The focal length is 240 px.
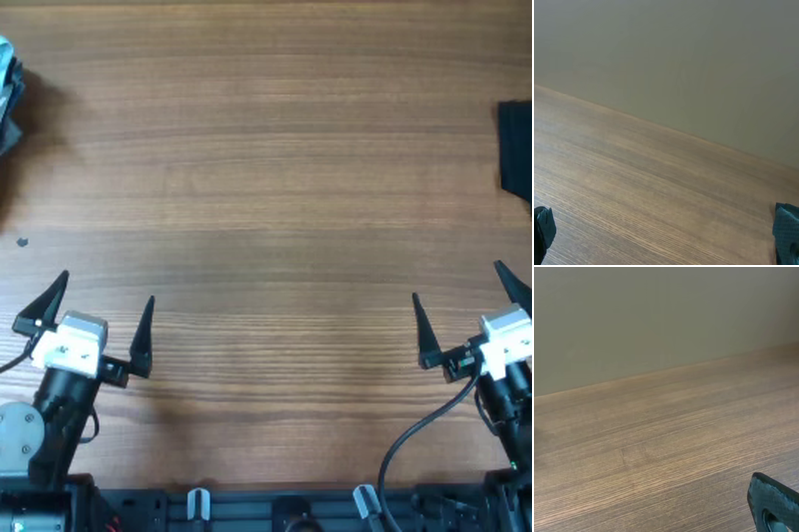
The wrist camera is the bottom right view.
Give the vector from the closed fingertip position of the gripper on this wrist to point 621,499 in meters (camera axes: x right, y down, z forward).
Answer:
(-0.044, 0.092, 0.203)

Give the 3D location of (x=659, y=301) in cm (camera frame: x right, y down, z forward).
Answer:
(-1.8, -23.5, 57.8)

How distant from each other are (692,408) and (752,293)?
395 mm

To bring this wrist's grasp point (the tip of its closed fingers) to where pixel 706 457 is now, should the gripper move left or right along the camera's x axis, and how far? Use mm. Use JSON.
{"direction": "right", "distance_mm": 71}

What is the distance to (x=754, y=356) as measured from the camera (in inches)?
28.53

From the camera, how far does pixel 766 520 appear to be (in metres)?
0.089

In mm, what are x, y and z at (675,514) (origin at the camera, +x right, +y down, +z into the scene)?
(10, 134, 280)

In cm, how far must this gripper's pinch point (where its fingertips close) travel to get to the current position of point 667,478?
24.6

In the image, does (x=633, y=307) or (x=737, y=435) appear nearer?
(x=737, y=435)

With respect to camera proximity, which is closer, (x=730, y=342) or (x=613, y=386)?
(x=613, y=386)

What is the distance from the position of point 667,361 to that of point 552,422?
34.7 centimetres

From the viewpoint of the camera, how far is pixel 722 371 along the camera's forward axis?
0.645 meters

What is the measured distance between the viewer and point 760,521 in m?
0.093

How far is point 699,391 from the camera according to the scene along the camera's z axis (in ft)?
1.791

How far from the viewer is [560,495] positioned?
300 millimetres

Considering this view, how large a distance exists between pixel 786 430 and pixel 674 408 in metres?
0.196

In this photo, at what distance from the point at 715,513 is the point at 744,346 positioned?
0.576 m

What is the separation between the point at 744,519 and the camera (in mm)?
275

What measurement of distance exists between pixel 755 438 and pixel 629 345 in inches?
14.35

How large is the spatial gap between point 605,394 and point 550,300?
9.25 inches

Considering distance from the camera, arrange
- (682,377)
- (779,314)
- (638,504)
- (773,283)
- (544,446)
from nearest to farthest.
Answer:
(638,504) < (544,446) < (682,377) < (773,283) < (779,314)

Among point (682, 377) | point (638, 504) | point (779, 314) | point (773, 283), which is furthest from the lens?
point (779, 314)

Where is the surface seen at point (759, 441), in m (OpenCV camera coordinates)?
(0.143, 0.066, 0.391)

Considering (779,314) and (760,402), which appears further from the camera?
(779,314)

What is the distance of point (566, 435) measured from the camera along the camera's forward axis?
1.370 ft

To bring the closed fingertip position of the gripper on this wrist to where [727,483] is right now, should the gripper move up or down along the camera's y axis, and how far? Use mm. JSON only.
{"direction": "down", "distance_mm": 75}

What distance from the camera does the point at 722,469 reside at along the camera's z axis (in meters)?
0.343
